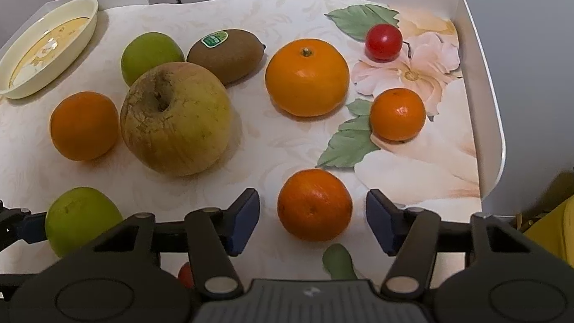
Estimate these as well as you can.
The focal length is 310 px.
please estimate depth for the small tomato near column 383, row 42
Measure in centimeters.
24.5 cm from the camera.

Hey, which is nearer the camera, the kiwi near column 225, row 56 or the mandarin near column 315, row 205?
It looks like the mandarin is nearer.

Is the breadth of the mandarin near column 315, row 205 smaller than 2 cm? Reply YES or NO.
NO

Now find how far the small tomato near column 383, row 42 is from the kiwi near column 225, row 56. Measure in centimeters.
About 12.7 cm apart.

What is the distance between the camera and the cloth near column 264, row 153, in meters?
Roughly 0.206 m from the viewpoint.

